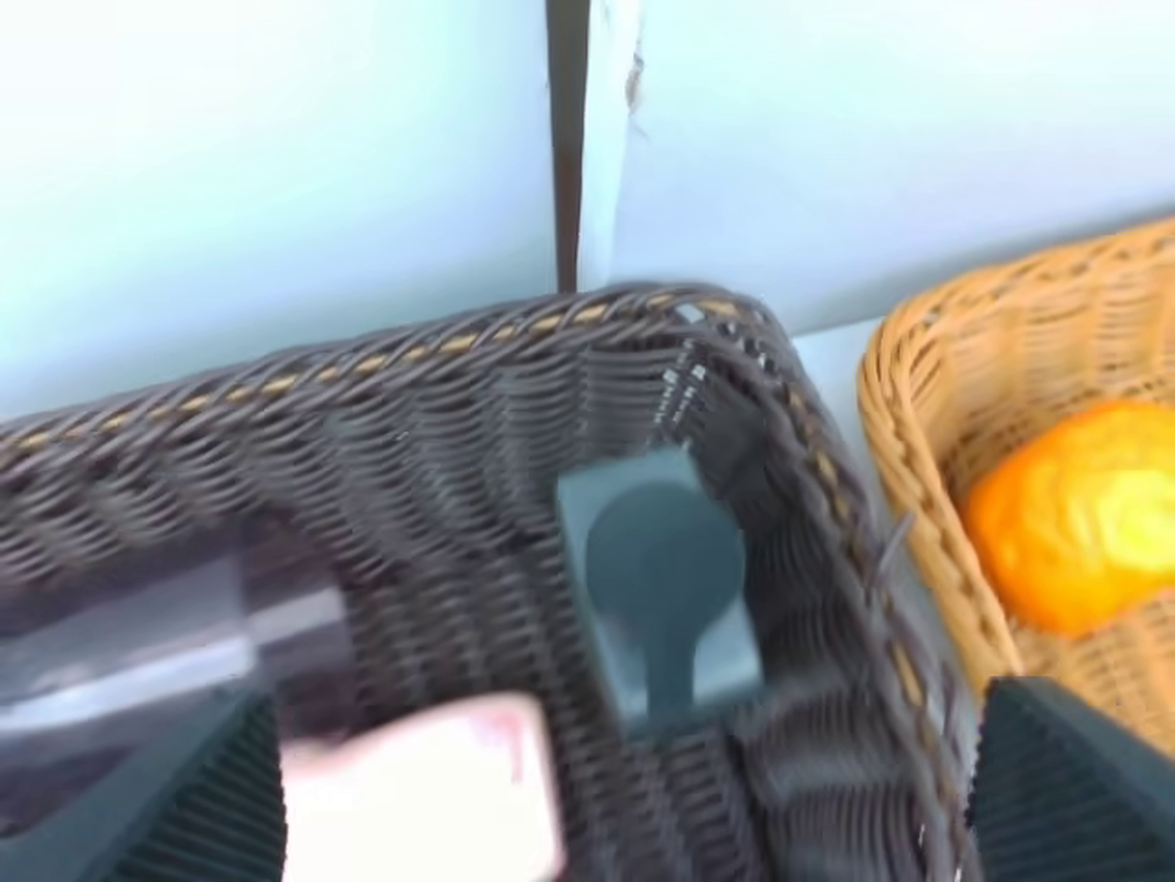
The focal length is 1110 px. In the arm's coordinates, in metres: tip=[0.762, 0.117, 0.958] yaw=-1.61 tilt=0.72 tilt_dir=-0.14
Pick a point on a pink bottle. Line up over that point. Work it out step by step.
Pink bottle: pixel (434, 789)
Spot straight below the gripper: (545, 773)
Error right in the picture ≈ -0.029 m
Error up in the picture ≈ -0.003 m
Picture right, in the arm's axes = (cos(yaw), sin(yaw)) = (cos(-1.61), sin(-1.61)) = (-0.039, -0.999)
Picture up, in the arm's axes = (-sin(yaw), cos(yaw)) = (0.999, -0.039)
Move = error right × picture right + error up × picture up = -0.029 × (-0.039, -0.999) + (-0.003) × (0.999, -0.039) = (-0.002, 0.029) m
Goal = tip + move = (0.762, 0.117) + (-0.002, 0.029) = (0.760, 0.146) m
Length of the move = √((-0.002)² + 0.029²) = 0.029 m
Lined up to begin with (within 0.02 m)? 0.029 ≥ 0.02, so no
